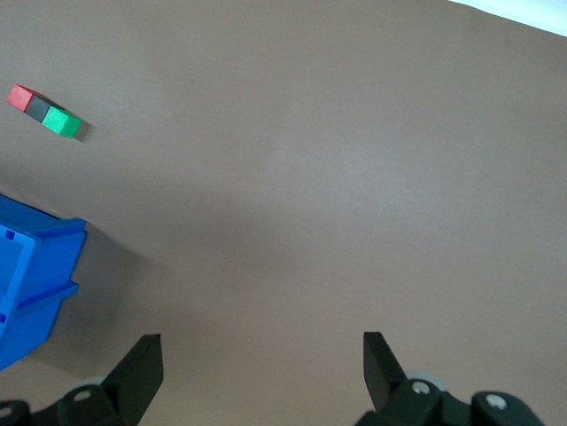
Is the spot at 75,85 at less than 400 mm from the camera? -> No
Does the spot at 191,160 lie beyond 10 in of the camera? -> Yes
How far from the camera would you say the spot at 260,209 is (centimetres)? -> 59.0 cm.
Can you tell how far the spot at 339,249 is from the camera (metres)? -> 0.587 m from the camera.
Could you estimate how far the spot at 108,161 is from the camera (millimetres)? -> I'd say 600 mm.
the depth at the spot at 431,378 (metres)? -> Roughly 0.592 m from the viewpoint.
